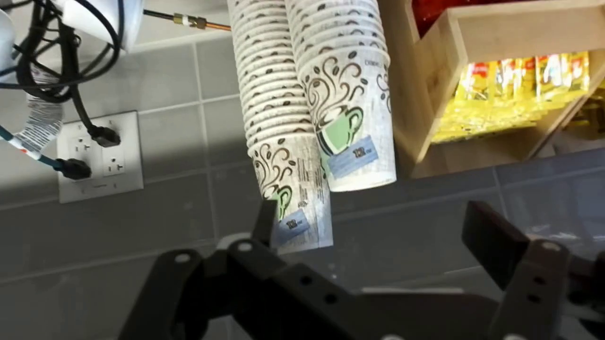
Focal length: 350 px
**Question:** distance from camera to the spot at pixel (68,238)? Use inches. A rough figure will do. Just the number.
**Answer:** 19

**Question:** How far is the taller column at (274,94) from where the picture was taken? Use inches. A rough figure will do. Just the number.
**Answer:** 14

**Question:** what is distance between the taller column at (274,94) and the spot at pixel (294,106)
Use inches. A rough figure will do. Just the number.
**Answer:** 1

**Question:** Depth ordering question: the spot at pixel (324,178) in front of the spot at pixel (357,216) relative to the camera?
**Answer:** yes

